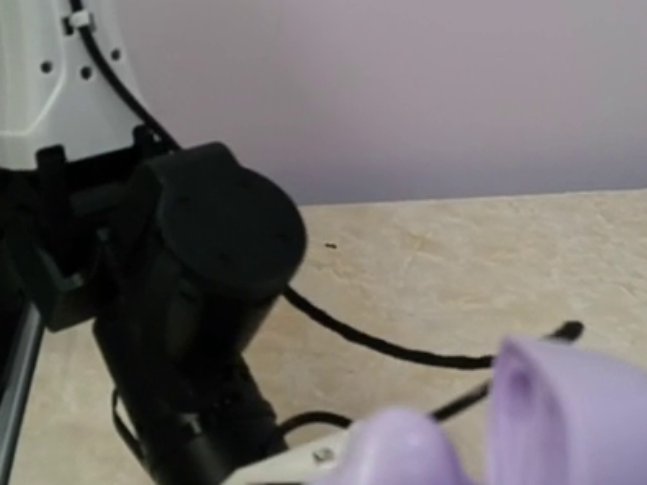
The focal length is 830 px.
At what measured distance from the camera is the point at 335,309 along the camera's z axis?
0.618 meters

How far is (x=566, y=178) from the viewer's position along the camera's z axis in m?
0.882

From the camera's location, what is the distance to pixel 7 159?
0.362 metres

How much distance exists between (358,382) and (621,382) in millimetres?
468

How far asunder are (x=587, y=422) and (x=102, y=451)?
17.37 inches

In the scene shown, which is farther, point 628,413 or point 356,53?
point 356,53

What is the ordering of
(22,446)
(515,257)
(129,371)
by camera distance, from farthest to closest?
(515,257)
(22,446)
(129,371)

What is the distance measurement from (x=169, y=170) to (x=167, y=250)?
0.033m

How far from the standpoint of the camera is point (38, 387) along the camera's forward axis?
523 millimetres

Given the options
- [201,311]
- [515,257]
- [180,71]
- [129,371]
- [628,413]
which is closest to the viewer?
[628,413]

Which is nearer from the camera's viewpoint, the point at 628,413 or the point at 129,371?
the point at 628,413

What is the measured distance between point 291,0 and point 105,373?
1.281 ft

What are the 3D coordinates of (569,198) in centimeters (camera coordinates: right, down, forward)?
(24.7, -4.4, 81.6)

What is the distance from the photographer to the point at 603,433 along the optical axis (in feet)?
0.218

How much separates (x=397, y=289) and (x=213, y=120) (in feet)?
0.875

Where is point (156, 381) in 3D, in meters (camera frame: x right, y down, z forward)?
(-0.069, 0.057, 0.339)

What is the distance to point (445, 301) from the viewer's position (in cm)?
63.0

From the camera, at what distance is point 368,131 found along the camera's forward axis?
32.25 inches

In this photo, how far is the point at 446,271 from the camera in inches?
26.49

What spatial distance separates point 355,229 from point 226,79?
18.8 centimetres

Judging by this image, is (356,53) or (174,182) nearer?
(174,182)

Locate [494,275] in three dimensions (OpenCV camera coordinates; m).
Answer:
(0.138, 0.027, 0.667)

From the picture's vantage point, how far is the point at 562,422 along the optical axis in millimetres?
68
